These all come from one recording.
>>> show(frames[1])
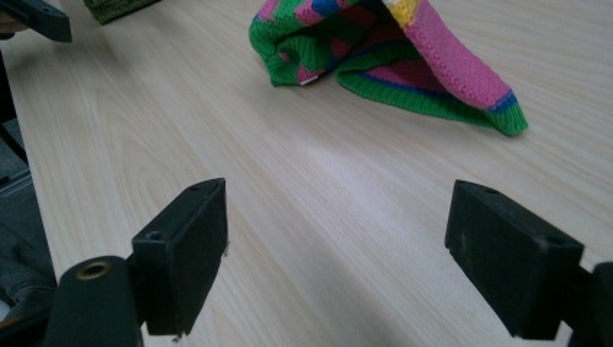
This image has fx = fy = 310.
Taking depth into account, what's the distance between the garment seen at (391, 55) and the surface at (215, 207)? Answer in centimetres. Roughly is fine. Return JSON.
{"result_cm": 21}
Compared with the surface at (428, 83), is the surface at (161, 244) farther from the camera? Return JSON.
{"result": false}
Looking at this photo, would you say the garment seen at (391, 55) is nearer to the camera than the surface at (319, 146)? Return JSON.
{"result": false}
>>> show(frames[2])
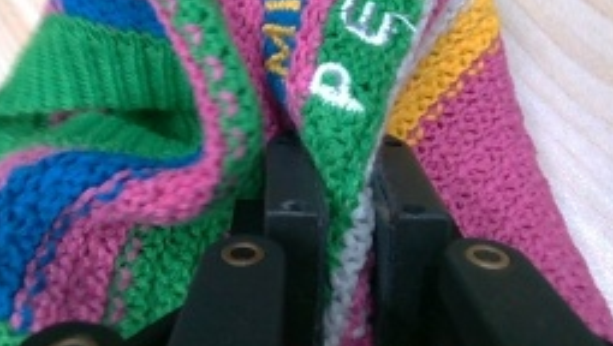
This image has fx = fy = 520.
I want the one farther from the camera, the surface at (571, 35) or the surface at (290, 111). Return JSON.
{"result": "surface at (571, 35)"}
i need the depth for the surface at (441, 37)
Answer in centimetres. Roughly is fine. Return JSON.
{"result_cm": 10}
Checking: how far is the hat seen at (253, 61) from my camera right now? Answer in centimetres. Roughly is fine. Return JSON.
{"result_cm": 9}
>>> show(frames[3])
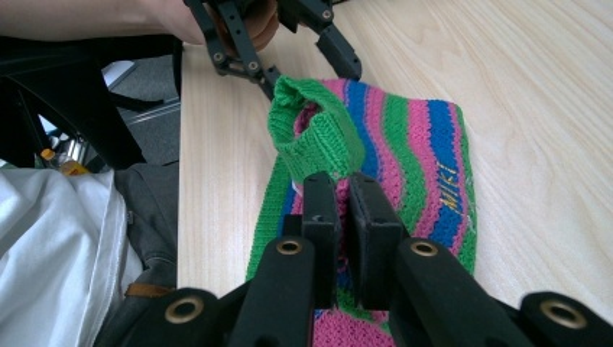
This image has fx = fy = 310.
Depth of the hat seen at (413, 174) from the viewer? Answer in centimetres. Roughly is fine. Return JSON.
{"result_cm": 17}
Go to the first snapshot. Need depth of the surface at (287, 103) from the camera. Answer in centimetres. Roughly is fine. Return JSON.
{"result_cm": 24}
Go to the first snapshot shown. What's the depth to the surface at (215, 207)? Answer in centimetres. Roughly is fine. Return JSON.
{"result_cm": 9}
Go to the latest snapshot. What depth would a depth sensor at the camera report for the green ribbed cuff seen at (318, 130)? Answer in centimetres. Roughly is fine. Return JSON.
{"result_cm": 13}
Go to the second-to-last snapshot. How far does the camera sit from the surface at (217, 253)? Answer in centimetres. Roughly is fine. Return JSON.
{"result_cm": 7}
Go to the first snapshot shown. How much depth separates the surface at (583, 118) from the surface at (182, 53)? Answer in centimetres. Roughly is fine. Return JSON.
{"result_cm": 11}
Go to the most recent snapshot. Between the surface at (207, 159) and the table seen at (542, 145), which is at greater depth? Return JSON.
{"result": "surface at (207, 159)"}
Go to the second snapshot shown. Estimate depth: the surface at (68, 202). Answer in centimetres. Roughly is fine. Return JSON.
{"result_cm": 9}
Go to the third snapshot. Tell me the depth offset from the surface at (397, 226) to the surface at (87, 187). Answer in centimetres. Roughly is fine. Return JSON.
{"result_cm": 31}
